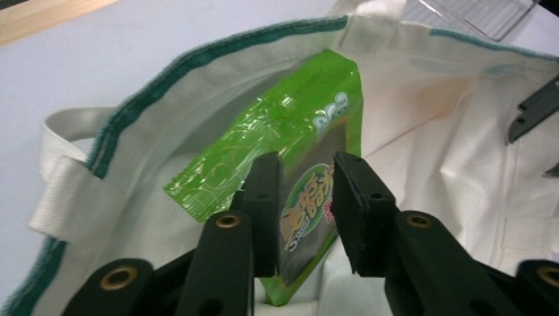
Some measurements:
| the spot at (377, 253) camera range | 7.8 centimeters |
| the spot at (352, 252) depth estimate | 8.3 centimeters |
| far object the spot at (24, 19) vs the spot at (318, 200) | The spot at (24, 19) |
